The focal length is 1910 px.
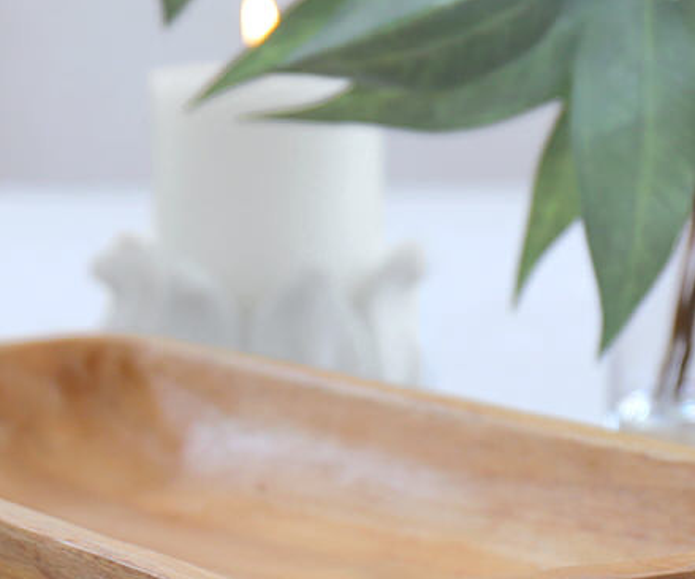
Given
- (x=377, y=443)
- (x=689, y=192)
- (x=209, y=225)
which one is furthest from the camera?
(x=209, y=225)

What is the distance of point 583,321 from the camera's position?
36.9 inches

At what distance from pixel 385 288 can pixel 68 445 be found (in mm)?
169

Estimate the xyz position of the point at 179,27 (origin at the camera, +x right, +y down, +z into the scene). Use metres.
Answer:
(-0.14, -0.22, 1.61)

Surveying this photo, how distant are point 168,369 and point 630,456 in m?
0.19

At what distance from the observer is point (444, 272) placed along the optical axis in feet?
3.48

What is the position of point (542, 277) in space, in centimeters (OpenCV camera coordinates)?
(11, -1, 105)

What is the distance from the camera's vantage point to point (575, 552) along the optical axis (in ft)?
1.54

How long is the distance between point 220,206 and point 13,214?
0.56m

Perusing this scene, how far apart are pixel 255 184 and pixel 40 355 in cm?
15

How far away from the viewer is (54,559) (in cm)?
38

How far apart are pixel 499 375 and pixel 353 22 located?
40cm

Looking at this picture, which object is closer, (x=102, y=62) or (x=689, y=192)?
(x=689, y=192)

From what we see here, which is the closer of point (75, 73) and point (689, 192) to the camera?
point (689, 192)

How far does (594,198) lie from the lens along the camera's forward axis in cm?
46

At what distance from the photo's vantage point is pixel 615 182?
461 millimetres

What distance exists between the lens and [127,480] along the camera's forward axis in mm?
586

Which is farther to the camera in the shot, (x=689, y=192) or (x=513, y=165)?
(x=513, y=165)

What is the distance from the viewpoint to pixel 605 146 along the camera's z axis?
0.47 meters

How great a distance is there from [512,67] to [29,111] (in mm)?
1182

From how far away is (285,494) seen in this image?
0.55 metres

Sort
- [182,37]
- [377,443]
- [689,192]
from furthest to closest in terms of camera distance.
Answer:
[182,37]
[377,443]
[689,192]

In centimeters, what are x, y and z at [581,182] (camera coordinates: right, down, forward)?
(6, -3, 46)
